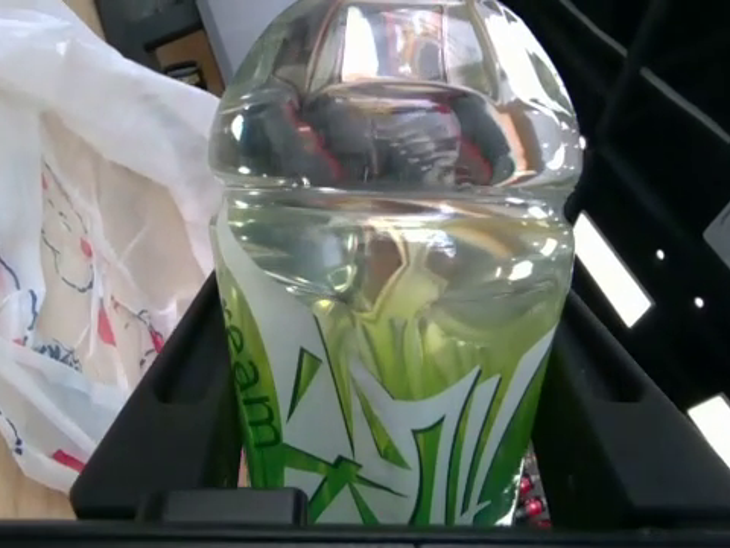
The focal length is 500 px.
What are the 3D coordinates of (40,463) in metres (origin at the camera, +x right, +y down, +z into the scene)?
(-0.123, 0.072, 0.182)

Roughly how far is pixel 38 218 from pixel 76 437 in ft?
0.50

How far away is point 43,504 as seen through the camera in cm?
19.5

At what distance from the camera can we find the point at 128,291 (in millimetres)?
369

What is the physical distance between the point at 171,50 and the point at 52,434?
74.3cm

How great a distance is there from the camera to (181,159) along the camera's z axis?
402mm

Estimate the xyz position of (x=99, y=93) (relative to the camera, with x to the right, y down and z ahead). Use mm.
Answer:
(-180, -123, 328)

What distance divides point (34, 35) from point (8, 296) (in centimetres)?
15.2

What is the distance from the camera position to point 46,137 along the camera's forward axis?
0.32 meters

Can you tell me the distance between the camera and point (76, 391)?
8.41 inches

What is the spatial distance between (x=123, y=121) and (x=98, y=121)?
1.8 cm

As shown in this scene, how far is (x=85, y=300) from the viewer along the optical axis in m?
0.31

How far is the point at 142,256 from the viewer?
0.40 m

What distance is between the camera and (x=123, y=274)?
37.3 centimetres

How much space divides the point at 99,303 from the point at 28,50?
155 mm

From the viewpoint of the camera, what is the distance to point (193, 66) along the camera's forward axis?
31.36 inches

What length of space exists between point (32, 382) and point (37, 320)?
0.06m

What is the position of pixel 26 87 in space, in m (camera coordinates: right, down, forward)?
(-0.209, -0.115, 0.295)
